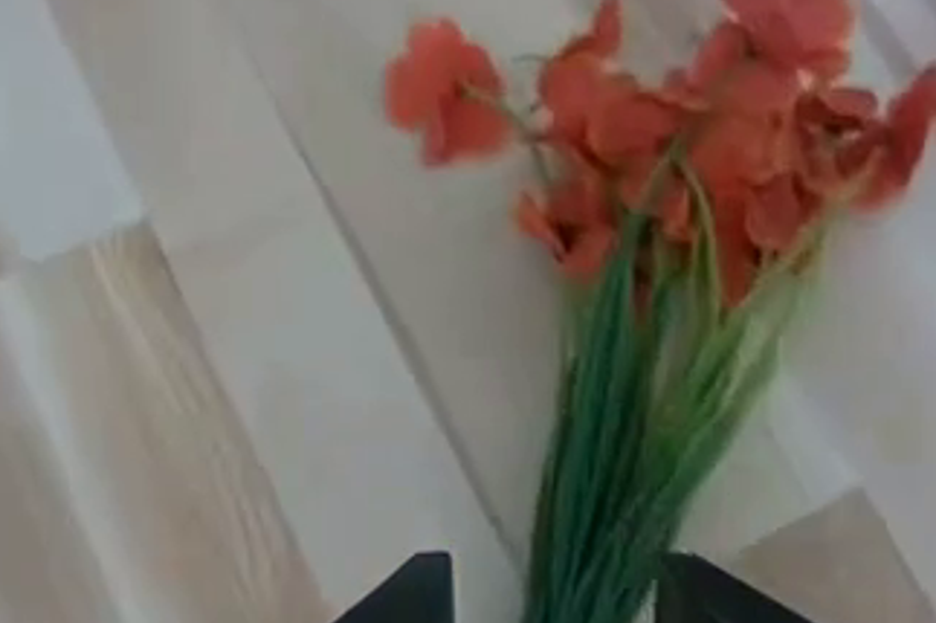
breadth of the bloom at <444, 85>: 3.3 centimetres.
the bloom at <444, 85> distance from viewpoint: 25.8 centimetres.
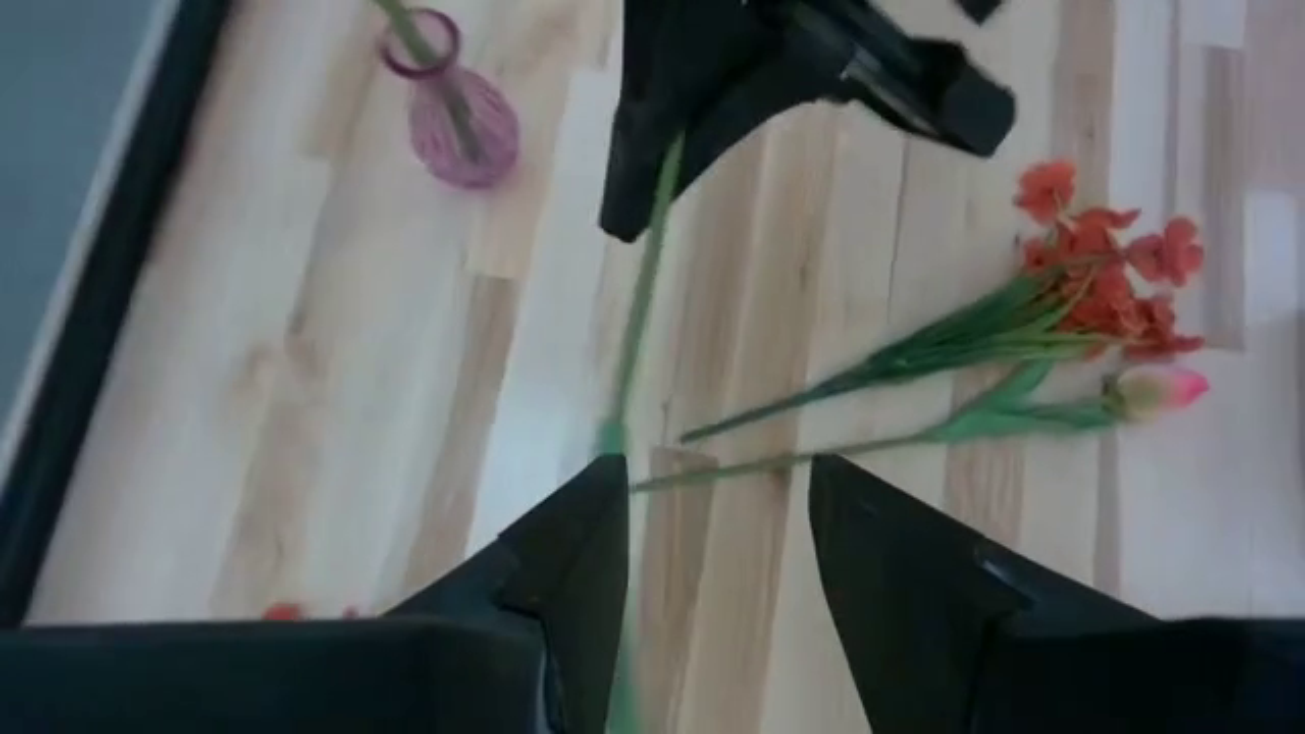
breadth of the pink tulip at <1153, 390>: 2.7 centimetres.
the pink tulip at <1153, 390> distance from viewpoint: 36.5 centimetres.
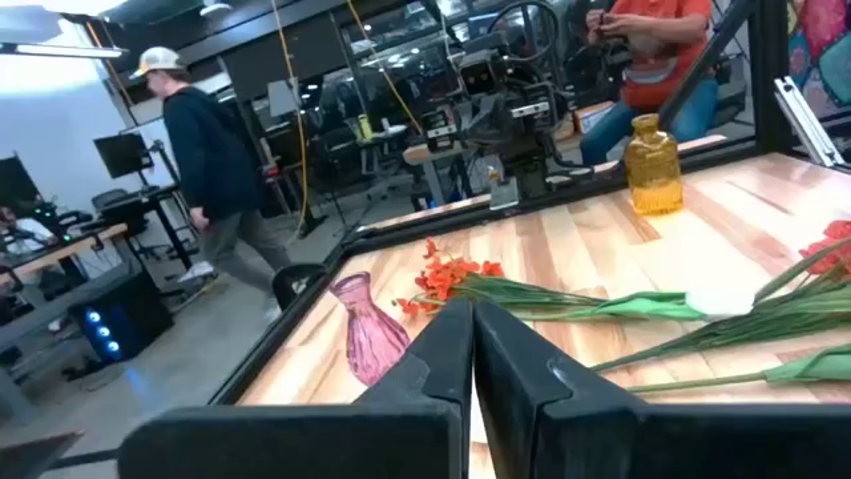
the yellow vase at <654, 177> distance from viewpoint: 56.2 centimetres.
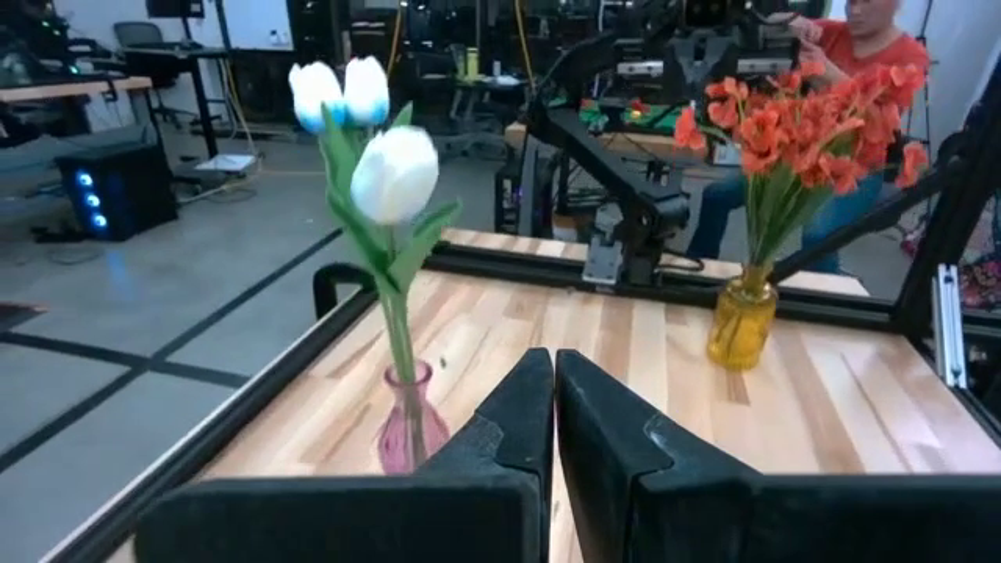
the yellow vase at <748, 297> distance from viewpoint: 57.2 centimetres.
